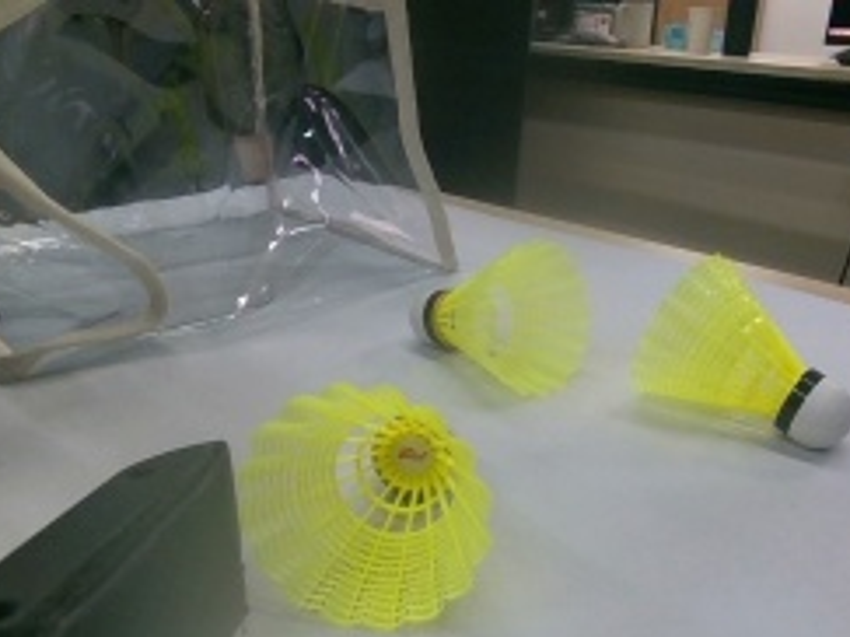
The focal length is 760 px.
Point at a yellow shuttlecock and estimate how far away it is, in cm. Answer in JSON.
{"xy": [369, 498], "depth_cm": 23.0}
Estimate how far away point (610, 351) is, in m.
0.365
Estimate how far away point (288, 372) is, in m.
0.332
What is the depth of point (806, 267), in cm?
155.2
